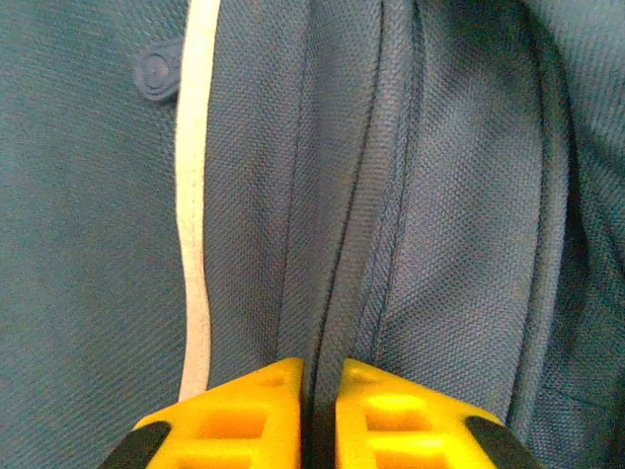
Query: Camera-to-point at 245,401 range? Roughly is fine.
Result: 7 cm
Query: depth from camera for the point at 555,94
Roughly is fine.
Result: 8 cm
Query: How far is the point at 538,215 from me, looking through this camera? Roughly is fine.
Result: 8 cm
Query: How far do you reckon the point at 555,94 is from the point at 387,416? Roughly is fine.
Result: 7 cm
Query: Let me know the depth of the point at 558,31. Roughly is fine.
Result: 7 cm
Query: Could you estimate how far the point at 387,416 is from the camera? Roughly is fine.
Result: 7 cm
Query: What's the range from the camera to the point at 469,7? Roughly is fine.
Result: 8 cm
